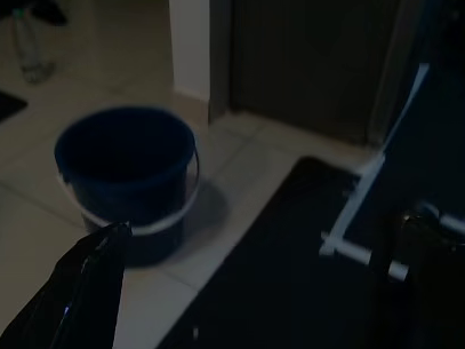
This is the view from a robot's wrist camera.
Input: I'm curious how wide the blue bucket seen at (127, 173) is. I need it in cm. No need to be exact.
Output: 23
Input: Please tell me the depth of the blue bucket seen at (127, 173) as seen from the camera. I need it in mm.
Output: 1008
